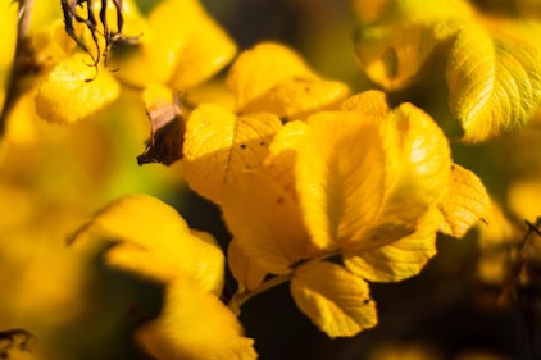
How much distance lies between the cluster of yellow leaves at pixel [278, 190] and the yellow leaf at pixel [157, 242], point to point? about 4.3 cm
Give the depth of the cluster of yellow leaves at pixel [278, 190] relative to the camera. about 41.3 cm
Guess how far the yellow leaf at pixel [157, 242] is from the lens. about 39.2 cm
